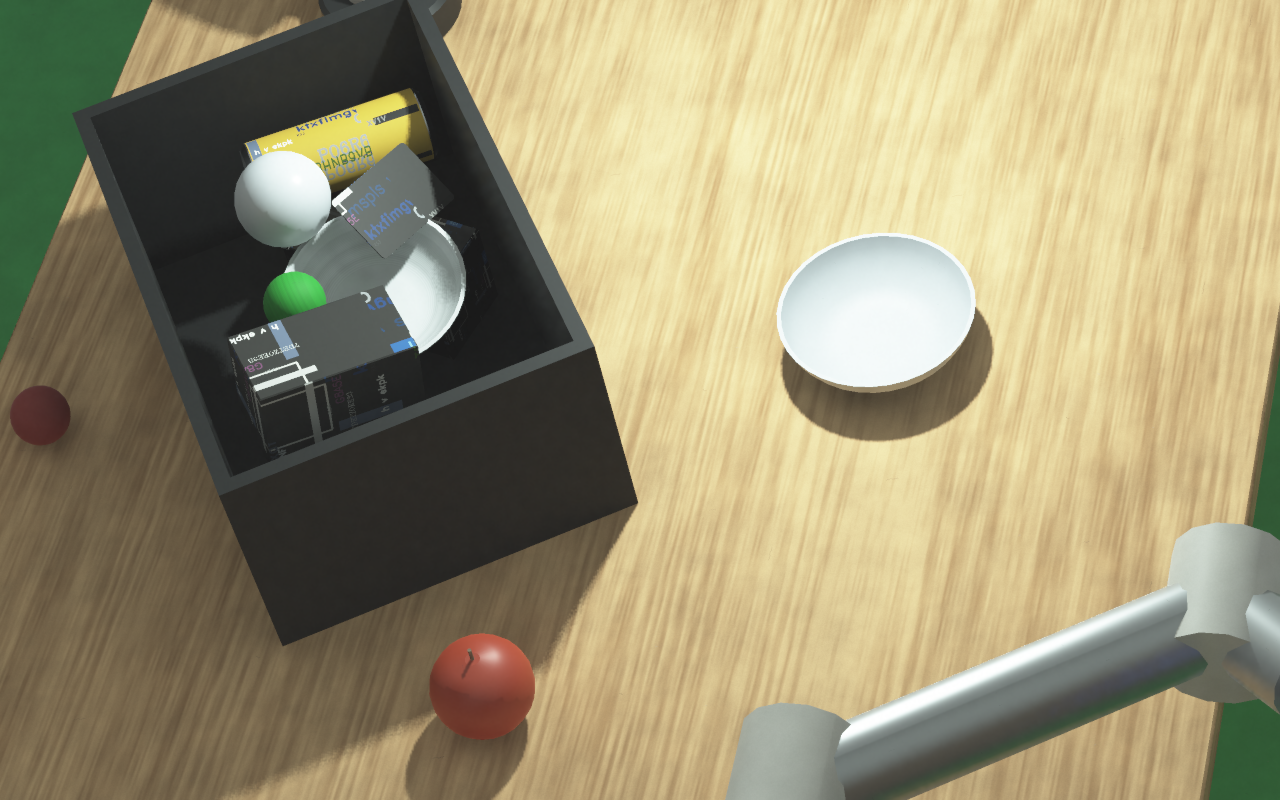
Q1. Quick one: depth of the bowl near (876, 312)?
A1. 2.59 meters

Q2. I need the width of the ball near (40, 415).
A2. 0.04 meters

Q3. 0.17 meters wide hole, the bowl near (876, 312) pass or not
A3. yes

